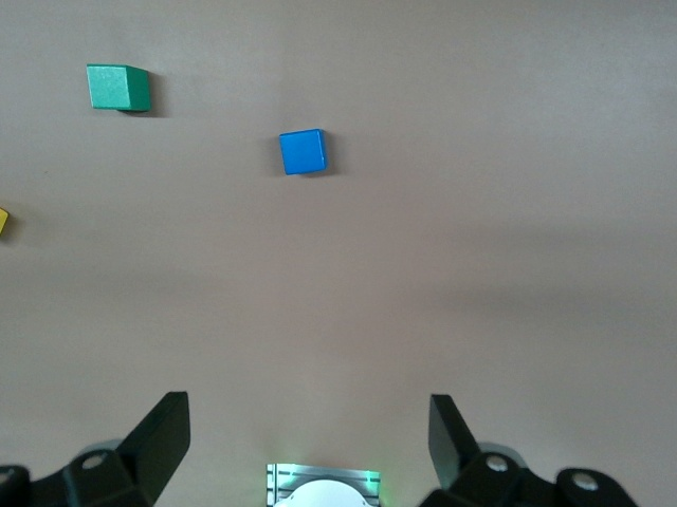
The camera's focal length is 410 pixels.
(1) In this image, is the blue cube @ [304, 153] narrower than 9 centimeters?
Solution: Yes.
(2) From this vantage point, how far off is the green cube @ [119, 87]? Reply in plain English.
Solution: I'd say 48.0 centimeters.
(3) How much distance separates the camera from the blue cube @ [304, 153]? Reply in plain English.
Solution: 49.9 centimeters from the camera.
